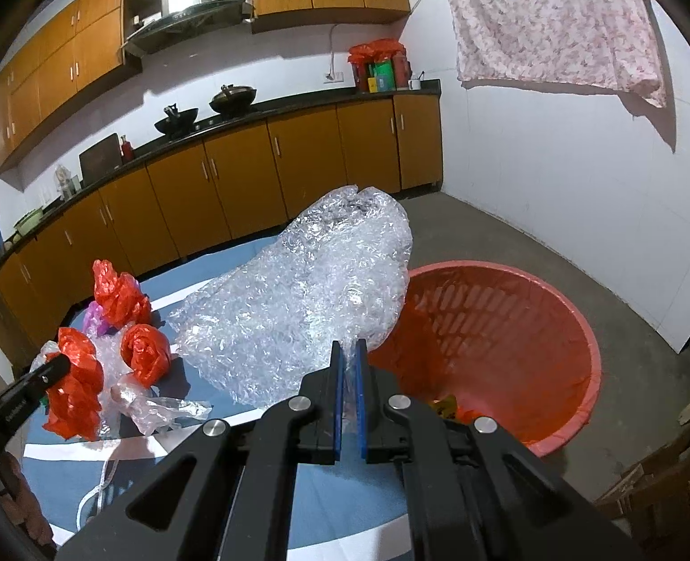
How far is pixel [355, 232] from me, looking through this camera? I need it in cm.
I'd say 16.7 cm.
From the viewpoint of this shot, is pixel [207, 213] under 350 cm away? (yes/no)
yes
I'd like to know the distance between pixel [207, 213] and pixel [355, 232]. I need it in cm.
Approximately 158.6 cm.
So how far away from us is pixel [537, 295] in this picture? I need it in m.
The camera is 0.297 m from pixel [537, 295].
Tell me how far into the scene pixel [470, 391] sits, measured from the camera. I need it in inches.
Looks like 16.4 in.
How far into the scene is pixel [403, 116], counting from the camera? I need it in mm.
Somewhere near 1527 mm.
